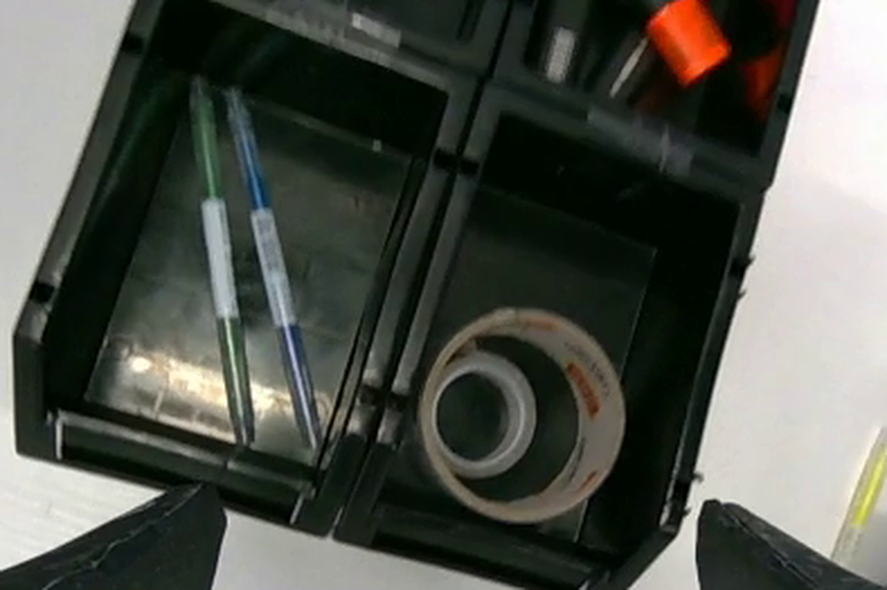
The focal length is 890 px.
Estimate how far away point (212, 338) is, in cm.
37.0
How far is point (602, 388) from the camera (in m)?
0.370
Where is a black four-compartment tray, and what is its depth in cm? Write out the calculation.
Location: (176, 449)
Endpoints: (106, 82), (750, 252)
Span in the image = √((750 - 106)² + (252 - 82)²) = 666 px
True span ≈ 23.9 cm
Distance from the camera = focal length × true span / span in the image = 890 × 23.9 / 666 = 31.9 cm
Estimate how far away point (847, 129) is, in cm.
44.5
